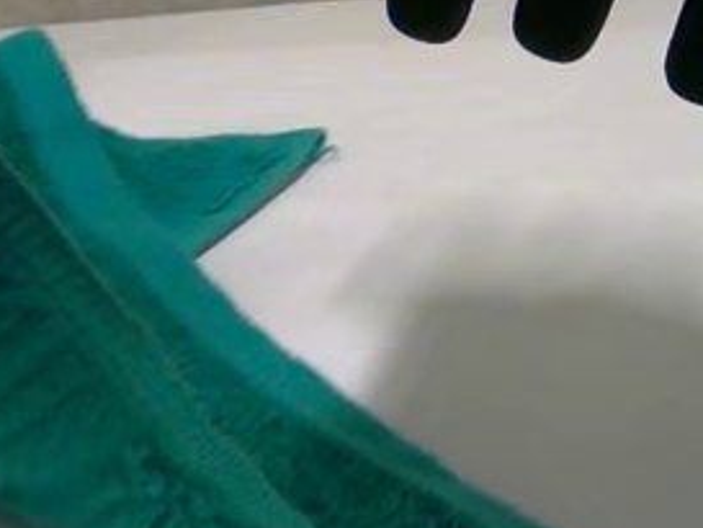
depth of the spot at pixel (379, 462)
approximately 261 millimetres
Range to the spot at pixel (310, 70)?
approximately 513 millimetres
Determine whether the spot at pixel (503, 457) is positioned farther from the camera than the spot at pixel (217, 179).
no
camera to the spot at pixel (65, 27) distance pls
approximately 727 millimetres
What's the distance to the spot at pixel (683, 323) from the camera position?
approximately 322 millimetres
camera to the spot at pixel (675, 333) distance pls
approximately 320 millimetres
